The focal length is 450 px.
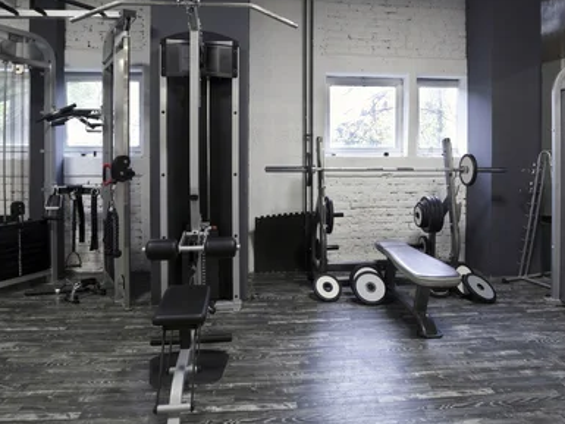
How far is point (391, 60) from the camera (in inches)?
182

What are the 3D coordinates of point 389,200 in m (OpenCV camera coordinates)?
(1.14, -0.13, 4.72)

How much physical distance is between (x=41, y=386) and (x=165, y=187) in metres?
1.51

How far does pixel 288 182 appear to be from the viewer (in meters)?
4.57

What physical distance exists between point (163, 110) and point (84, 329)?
62.8 inches

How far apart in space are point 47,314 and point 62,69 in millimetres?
2425

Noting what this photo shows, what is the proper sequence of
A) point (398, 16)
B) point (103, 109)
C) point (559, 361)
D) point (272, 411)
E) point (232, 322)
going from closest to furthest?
point (272, 411) → point (559, 361) → point (232, 322) → point (103, 109) → point (398, 16)

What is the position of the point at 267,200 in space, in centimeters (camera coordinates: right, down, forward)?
(-15, -13, 457)

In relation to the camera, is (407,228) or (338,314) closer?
(338,314)

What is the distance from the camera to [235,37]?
3.48m

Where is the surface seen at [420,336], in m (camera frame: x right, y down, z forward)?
(0.89, 0.79, 2.91)

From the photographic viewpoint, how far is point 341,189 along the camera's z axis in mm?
4652

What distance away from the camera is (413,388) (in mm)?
2250

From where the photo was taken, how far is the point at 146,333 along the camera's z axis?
3.00 metres

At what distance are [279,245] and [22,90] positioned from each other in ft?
9.41

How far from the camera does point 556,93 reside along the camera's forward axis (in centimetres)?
337

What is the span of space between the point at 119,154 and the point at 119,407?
1.88 metres

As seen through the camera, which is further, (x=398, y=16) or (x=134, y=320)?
(x=398, y=16)

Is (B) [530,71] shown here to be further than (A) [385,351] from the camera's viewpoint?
Yes

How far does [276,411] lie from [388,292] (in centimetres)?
188

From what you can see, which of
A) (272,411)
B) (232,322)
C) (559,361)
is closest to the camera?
(272,411)

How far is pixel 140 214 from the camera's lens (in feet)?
14.8

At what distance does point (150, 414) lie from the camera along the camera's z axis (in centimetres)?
204
